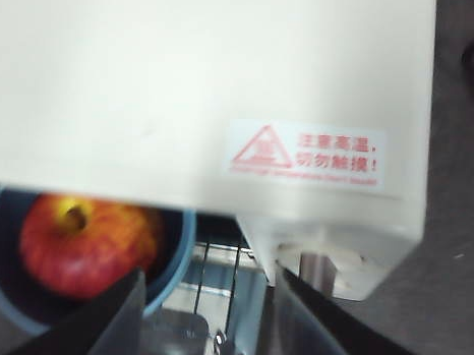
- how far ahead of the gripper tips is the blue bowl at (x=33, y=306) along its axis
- 0.085m
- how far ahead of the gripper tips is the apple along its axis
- 0.095m
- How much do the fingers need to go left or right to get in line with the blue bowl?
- 0.093m to the left
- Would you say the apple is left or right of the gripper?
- left
